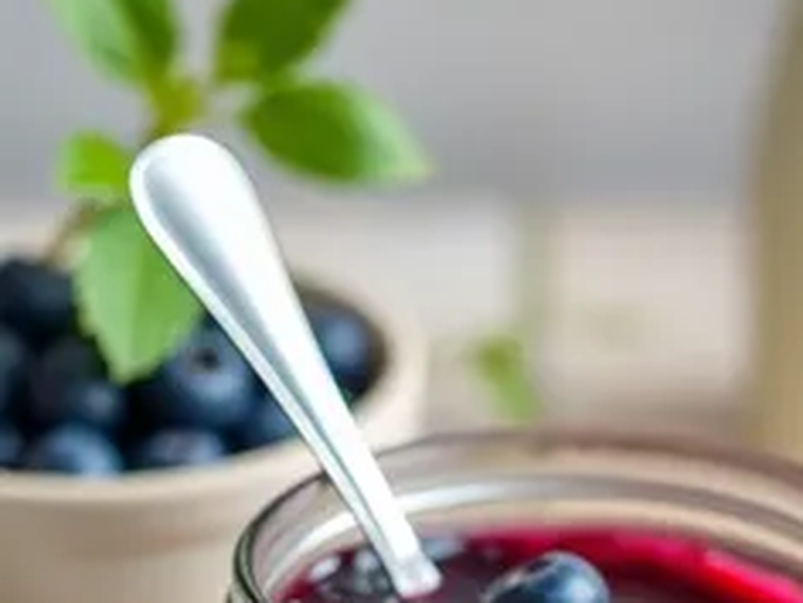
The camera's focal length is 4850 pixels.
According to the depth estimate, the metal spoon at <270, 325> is 595 mm from the camera.
